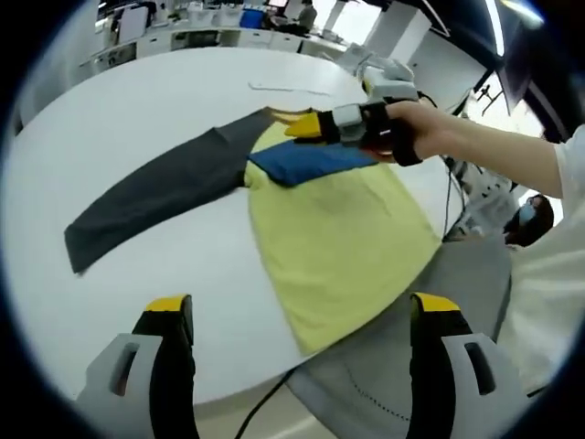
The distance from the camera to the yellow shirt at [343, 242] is 27.2 centimeters.
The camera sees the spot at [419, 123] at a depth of 18.1 centimeters.
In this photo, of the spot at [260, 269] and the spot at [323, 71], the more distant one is the spot at [323, 71].
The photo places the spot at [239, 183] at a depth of 26.6 centimeters.
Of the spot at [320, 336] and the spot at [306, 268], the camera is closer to the spot at [320, 336].
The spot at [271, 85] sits 48.3 centimeters from the camera.
